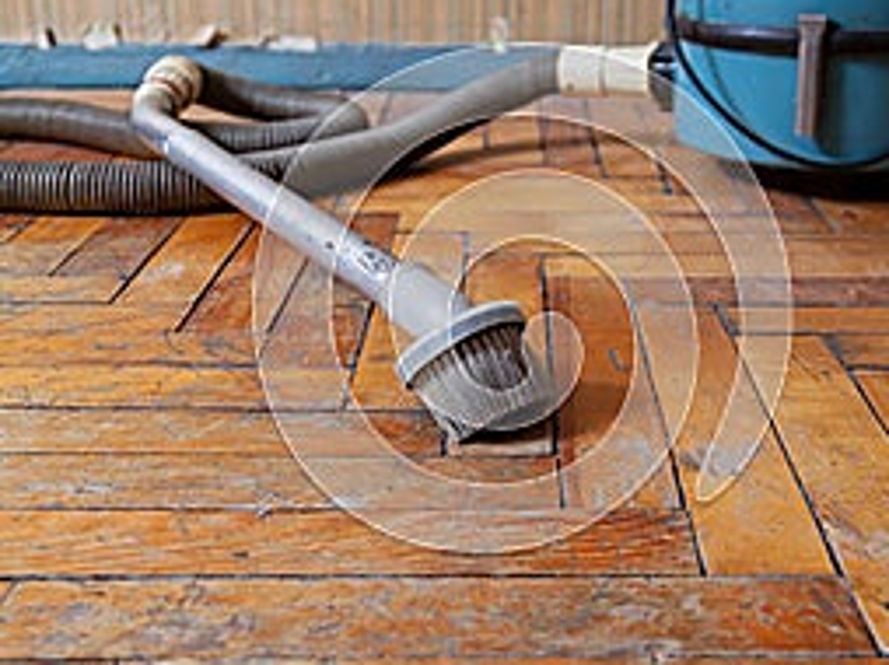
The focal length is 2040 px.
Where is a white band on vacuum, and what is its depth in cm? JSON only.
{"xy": [603, 68], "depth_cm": 206.8}
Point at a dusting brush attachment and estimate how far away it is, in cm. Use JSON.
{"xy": [481, 372], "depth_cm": 134.3}
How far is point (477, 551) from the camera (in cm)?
124.0
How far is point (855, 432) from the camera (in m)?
1.381
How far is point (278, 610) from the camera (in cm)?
118.3
